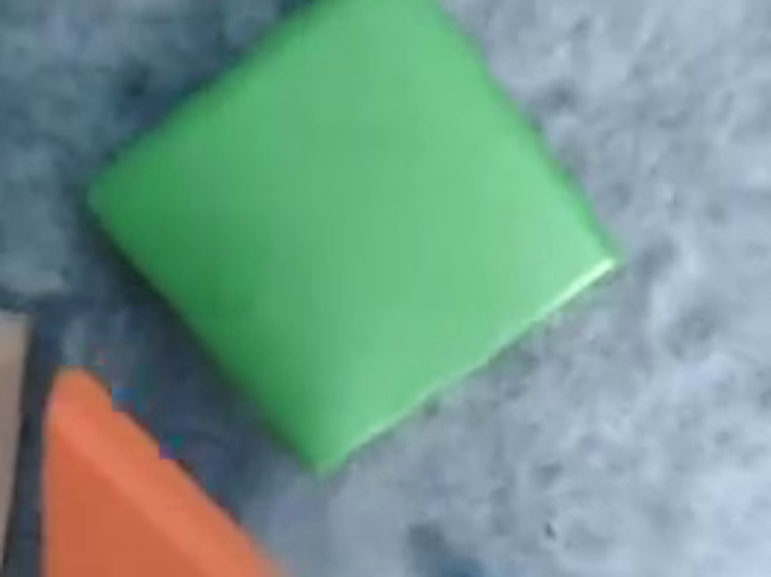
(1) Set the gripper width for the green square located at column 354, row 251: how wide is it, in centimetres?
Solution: Approximately 3.5 centimetres.
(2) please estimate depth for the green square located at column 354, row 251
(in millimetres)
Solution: Approximately 120 millimetres.
